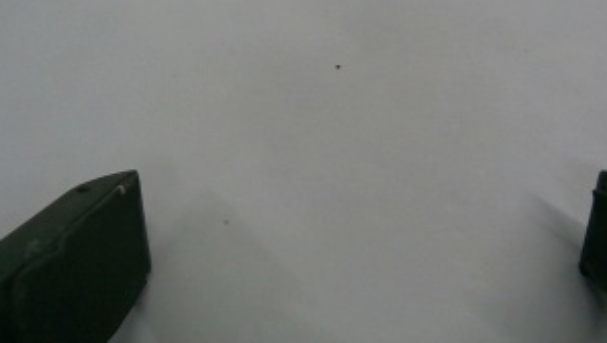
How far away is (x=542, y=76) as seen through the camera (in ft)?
0.37

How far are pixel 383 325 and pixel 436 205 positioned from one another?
0.03m

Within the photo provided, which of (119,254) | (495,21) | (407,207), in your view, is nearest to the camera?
(119,254)

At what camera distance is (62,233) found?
0.07 m

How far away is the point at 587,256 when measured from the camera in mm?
88

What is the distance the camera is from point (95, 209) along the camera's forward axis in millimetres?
71

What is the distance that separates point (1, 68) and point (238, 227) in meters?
0.08

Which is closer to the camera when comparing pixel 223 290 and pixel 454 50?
pixel 223 290

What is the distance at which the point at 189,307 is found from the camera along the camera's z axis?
0.10 meters

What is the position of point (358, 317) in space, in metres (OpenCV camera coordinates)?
(0.012, 0.030, 0.092)

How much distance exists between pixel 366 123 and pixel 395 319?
0.154 feet

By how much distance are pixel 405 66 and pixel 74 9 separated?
3.83 inches

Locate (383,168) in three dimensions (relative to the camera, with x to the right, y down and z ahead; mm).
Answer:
(19, -1, 106)

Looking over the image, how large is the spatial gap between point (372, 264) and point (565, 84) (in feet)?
0.23

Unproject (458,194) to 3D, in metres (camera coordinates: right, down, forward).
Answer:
(0.036, 0.005, 0.102)

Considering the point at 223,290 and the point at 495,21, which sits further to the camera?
the point at 495,21

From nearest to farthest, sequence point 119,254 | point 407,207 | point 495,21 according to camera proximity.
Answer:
point 119,254 → point 407,207 → point 495,21

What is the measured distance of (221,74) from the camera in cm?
11.9

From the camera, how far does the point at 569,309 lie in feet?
0.30

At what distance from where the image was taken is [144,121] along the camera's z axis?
11.4cm

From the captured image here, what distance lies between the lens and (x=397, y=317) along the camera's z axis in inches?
3.62

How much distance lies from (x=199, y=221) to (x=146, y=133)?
0.092 feet

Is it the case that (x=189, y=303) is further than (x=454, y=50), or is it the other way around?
(x=454, y=50)
